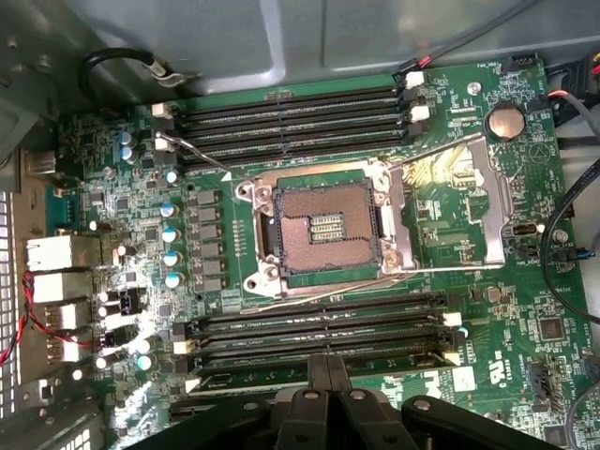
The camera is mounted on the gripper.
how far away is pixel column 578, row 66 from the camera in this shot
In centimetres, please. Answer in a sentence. The depth of pixel column 578, row 66 is 22.5 cm.
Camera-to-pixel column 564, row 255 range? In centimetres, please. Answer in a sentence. Measured from the camera, pixel column 564, row 255 is 20.7 cm away.
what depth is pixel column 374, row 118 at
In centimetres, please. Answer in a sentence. Pixel column 374, row 118 is at a depth of 22.4 cm.
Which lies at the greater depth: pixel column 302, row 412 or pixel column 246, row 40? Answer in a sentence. Given pixel column 302, row 412 and pixel column 246, row 40, the farther one from the lens is pixel column 246, row 40.
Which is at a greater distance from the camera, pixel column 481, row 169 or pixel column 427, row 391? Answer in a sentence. Between pixel column 481, row 169 and pixel column 427, row 391, the object deeper in the scene is pixel column 427, row 391.
